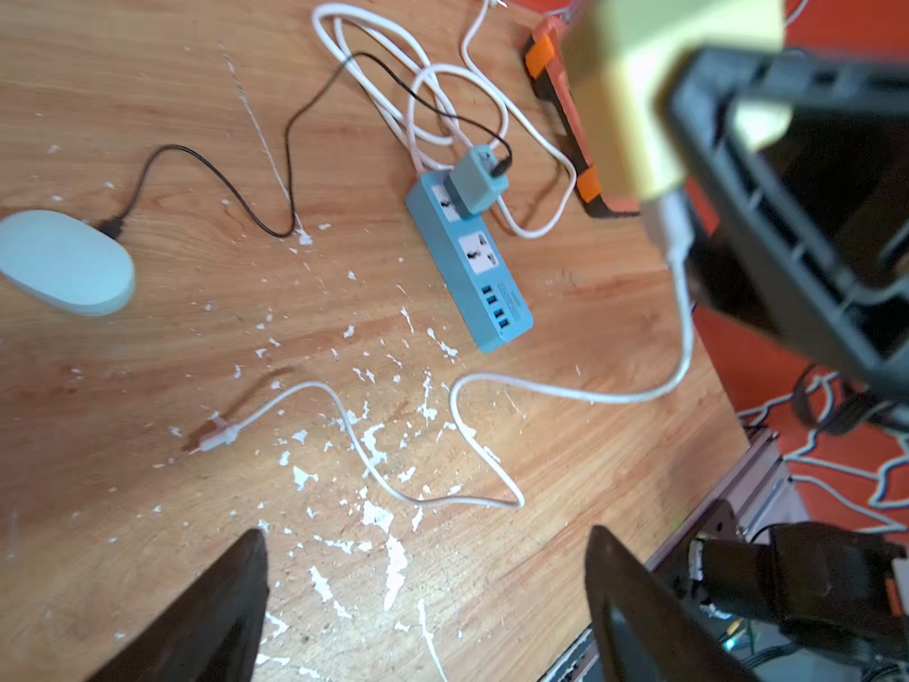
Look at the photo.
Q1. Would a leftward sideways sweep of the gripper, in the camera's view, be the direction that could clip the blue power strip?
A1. no

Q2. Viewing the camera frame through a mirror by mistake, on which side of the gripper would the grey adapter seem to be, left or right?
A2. left

